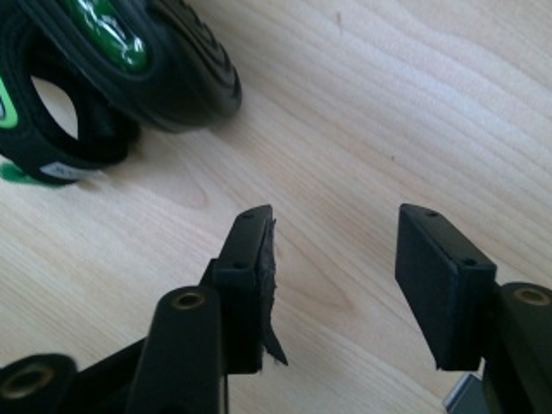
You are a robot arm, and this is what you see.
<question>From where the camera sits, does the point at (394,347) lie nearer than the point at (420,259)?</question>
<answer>no</answer>
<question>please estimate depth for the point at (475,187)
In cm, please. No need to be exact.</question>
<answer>Looks like 16 cm.</answer>
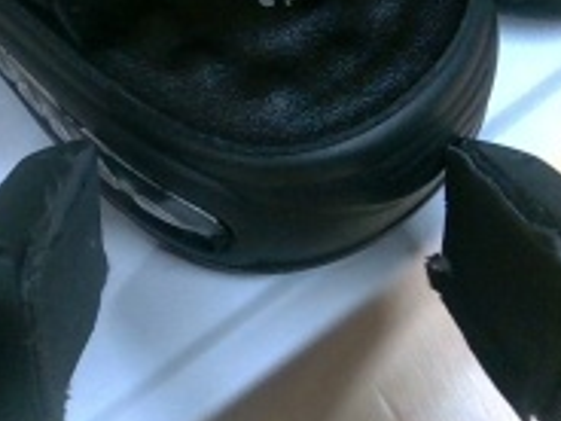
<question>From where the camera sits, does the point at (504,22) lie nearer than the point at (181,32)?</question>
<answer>no</answer>
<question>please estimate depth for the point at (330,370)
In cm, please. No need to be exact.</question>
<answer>Looks like 12 cm.</answer>
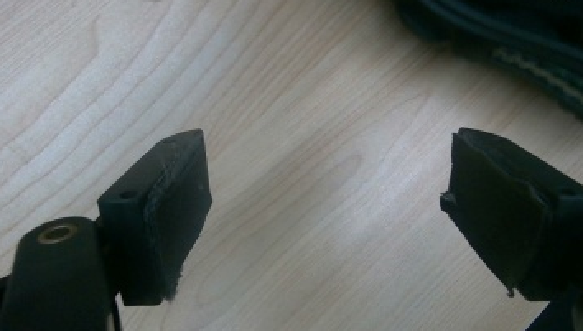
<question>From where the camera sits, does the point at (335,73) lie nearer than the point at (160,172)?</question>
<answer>no</answer>
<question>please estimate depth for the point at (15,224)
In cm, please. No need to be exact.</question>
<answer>Looks like 16 cm.</answer>
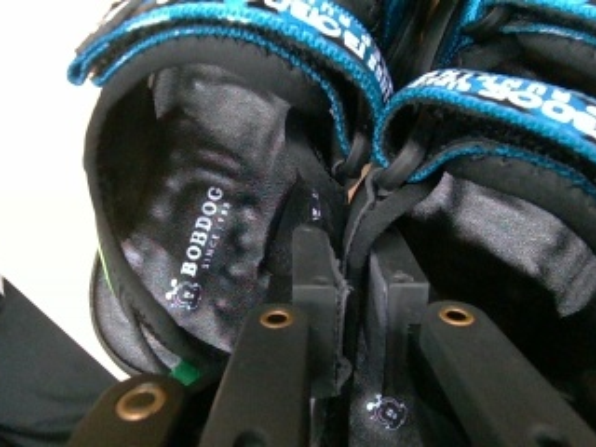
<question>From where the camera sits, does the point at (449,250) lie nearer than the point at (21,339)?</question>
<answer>yes</answer>
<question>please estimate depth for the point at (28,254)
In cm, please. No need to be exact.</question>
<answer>Looks like 20 cm.</answer>
